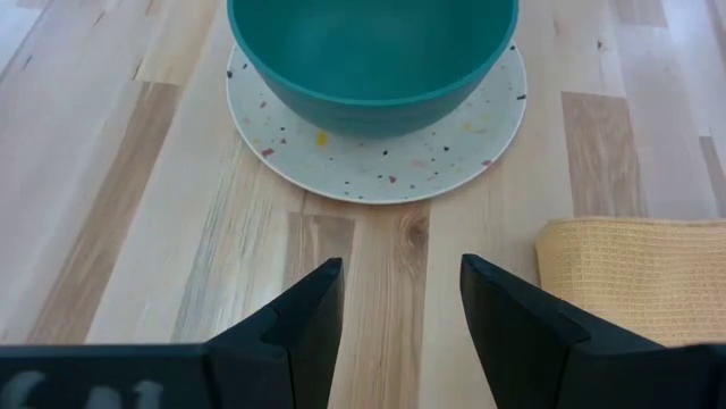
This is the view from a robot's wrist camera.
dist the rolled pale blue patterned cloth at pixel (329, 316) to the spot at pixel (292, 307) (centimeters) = not in frame
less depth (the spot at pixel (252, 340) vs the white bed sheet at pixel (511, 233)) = not in the image
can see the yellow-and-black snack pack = N
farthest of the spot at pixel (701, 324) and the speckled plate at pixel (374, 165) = speckled plate at pixel (374, 165)
